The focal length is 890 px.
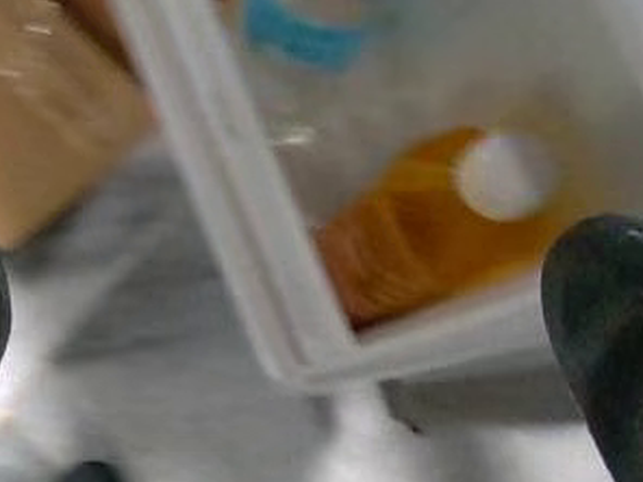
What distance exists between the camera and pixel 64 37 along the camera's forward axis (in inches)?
27.83

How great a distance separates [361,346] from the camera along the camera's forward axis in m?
0.372

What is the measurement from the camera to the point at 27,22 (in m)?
0.702

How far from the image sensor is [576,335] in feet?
0.312

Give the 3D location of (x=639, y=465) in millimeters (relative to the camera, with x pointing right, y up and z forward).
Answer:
(30, -22, 89)

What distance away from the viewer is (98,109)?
699mm

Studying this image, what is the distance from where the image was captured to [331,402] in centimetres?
71.5

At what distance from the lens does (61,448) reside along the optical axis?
2.159 ft

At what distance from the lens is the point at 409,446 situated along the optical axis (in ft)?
2.384

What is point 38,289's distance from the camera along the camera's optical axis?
2.211 ft
